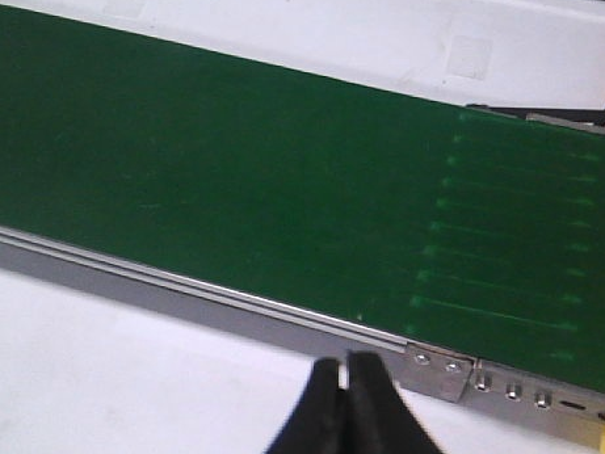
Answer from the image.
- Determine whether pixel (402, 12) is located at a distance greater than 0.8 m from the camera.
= no
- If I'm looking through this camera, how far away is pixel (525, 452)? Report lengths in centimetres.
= 35
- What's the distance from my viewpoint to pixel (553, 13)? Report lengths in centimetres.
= 50
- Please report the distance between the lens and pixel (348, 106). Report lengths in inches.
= 15
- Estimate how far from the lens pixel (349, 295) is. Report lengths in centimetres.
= 32
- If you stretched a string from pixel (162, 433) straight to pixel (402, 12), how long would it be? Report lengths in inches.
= 14
